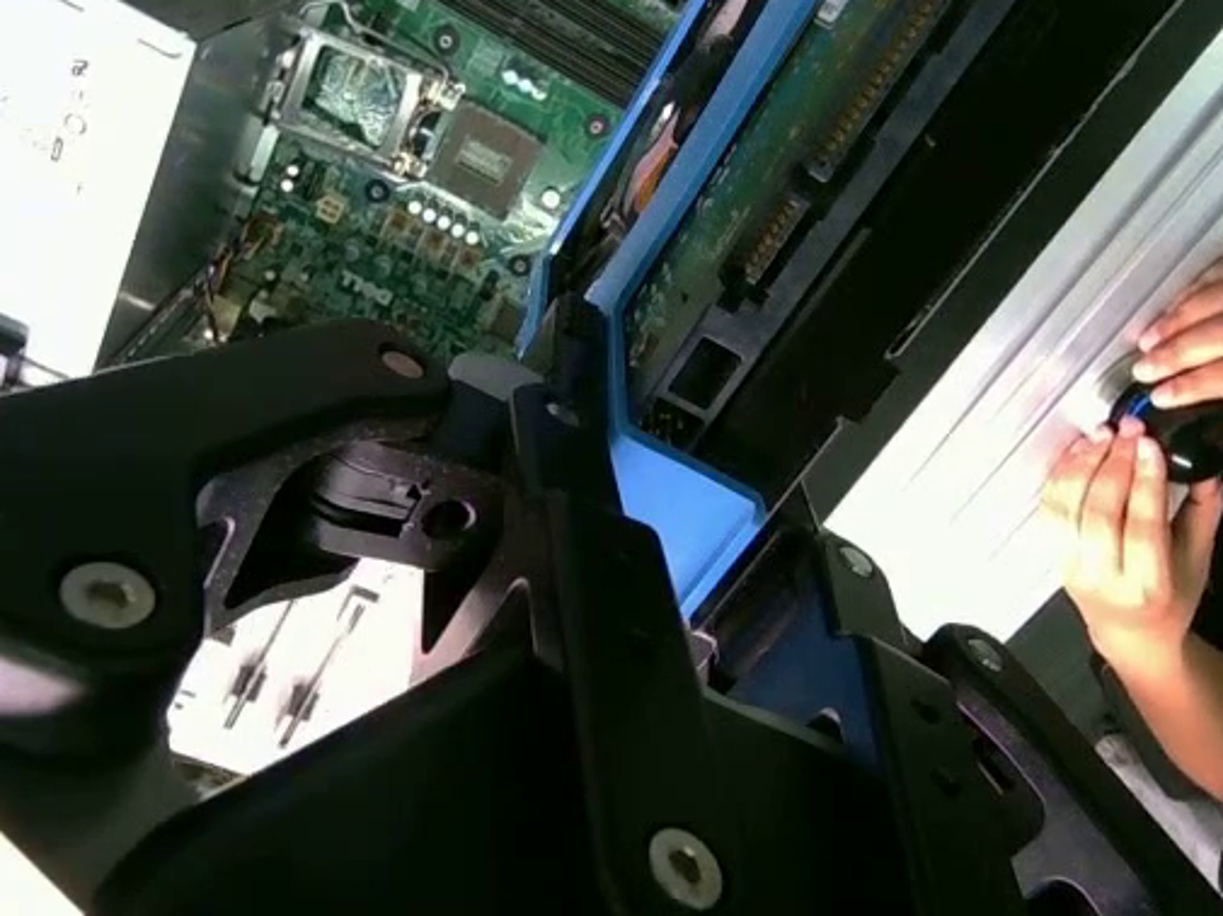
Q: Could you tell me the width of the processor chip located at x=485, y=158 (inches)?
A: 1.6 inches
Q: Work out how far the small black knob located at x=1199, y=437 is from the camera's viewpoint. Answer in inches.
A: 19.3 inches
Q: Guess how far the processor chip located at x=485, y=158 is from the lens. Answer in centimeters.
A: 43.3 centimeters
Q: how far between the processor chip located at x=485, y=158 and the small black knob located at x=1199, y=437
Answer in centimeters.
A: 38.6 centimeters
